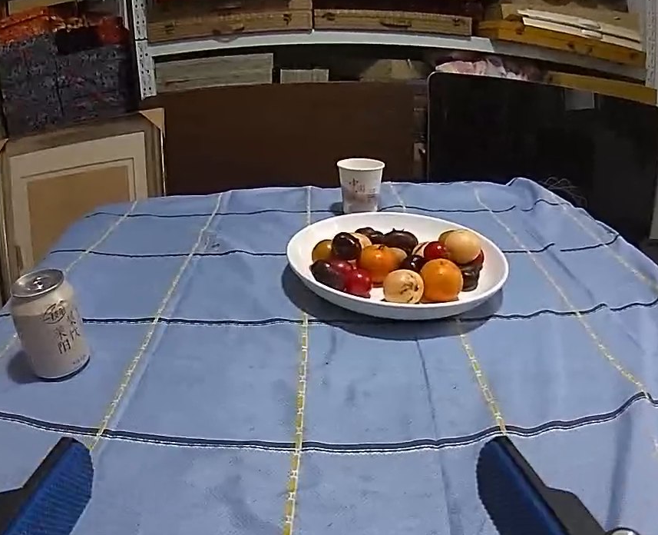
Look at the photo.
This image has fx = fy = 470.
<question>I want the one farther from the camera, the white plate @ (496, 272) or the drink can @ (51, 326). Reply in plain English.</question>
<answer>The white plate is more distant.</answer>
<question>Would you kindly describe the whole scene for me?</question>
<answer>A covered table holds an oval dish of assorted round produce in orange, red, cream and dark colours, with a paper cup behind it and a drink can to the left. Behind the table are shelves with boxes or cases, a framed item and a large dark panel. Two blue-padded gripper fingers are visible at the bottom corners.</answer>
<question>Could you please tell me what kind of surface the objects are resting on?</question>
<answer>A table covered with a blue cloth.</answer>
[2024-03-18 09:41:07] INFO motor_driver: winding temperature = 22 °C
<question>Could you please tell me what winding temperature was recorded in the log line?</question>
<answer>The recorded winding temperature was 22 °C.</answer>
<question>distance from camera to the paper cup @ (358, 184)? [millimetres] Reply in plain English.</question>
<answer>709 millimeters, roughly.</answer>
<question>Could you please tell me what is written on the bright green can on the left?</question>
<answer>The can on the left is actually whitish rather than bright green, and it has dark Chinese characters on it.</answer>
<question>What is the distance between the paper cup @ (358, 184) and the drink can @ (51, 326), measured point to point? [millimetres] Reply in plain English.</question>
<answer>About 485 millimeters apart.</answer>
